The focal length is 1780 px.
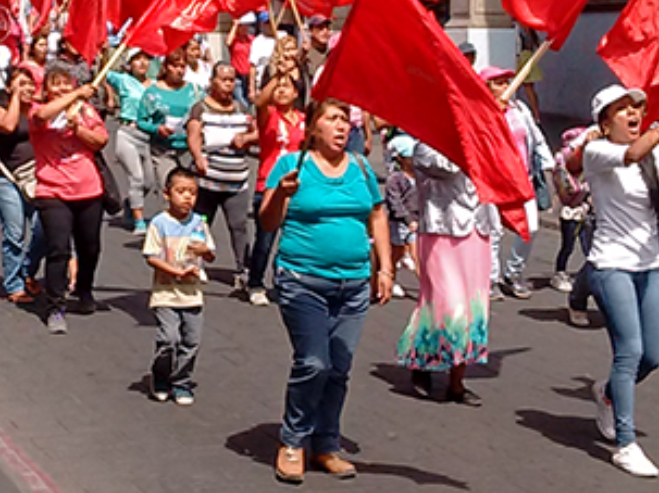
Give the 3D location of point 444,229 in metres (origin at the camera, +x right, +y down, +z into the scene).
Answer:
(0.57, -0.09, 8.70)

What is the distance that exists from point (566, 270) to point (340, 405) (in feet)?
18.0

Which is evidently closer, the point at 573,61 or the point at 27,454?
the point at 27,454

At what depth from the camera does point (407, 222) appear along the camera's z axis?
34.6 ft

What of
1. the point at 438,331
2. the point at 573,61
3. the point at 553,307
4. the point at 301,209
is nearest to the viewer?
the point at 301,209

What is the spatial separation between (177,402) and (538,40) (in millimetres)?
13773

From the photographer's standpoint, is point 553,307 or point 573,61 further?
point 573,61

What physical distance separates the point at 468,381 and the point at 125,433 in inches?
80.8

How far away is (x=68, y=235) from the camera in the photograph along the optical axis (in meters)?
10.8

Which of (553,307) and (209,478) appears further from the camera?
(553,307)

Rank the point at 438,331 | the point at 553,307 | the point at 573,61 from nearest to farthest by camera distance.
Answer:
the point at 438,331, the point at 553,307, the point at 573,61

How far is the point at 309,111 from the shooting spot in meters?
7.34

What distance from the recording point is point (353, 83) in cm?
716

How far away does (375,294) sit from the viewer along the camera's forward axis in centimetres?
745

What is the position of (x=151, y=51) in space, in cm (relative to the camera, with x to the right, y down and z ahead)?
(-124, -137, 1245)

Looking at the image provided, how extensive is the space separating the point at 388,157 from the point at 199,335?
2.86 meters

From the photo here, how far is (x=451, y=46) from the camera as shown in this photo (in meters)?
6.98

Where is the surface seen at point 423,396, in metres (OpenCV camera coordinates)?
(0.46, 0.74, 8.83)

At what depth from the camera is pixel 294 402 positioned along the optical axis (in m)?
7.20

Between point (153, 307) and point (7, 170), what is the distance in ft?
11.3

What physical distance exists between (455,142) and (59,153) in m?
4.27

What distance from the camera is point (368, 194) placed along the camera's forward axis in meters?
7.32

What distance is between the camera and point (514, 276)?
39.0ft
